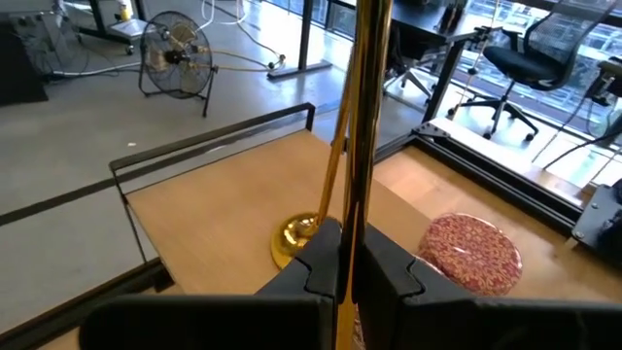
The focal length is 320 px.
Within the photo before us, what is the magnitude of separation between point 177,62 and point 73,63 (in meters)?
1.041

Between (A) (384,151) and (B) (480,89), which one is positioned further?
(B) (480,89)

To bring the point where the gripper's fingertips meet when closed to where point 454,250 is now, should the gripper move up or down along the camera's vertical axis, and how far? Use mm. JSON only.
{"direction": "down", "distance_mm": 28}

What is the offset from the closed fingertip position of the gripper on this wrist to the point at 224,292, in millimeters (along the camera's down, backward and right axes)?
(55, -94, -68)

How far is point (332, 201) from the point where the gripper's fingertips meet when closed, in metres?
0.172

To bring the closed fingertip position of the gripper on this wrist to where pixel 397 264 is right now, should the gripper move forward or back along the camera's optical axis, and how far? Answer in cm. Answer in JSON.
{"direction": "back", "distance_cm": 3.9}

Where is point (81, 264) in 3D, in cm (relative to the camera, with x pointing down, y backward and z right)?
(34.5, -123.6, -92.5)

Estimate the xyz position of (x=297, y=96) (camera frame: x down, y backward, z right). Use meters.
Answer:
(-0.669, -2.590, -0.133)

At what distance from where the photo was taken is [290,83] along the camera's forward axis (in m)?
2.775

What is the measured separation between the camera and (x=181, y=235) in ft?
0.761

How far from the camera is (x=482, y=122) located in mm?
2558

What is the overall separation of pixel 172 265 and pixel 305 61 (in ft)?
9.767

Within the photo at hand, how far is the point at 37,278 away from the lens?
1.177 m

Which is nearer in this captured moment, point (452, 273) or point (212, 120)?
point (452, 273)

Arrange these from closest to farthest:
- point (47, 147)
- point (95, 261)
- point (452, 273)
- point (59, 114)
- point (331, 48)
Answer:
point (452, 273)
point (95, 261)
point (47, 147)
point (59, 114)
point (331, 48)

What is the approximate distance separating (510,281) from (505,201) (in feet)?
1.368

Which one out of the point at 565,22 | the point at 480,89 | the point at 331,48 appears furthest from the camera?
the point at 331,48

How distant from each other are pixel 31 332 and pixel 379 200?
347mm

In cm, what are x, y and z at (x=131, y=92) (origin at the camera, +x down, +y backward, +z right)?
(-62.9, -230.3, -134.6)

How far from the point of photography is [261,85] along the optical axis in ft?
8.729

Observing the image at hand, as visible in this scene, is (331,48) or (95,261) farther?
(331,48)

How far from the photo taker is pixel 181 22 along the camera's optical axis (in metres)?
2.058

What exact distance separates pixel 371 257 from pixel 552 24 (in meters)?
3.012

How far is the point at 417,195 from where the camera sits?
531 mm

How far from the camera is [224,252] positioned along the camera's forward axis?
0.744 feet

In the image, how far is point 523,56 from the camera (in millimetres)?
2353

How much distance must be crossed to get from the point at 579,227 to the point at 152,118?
88.40 inches
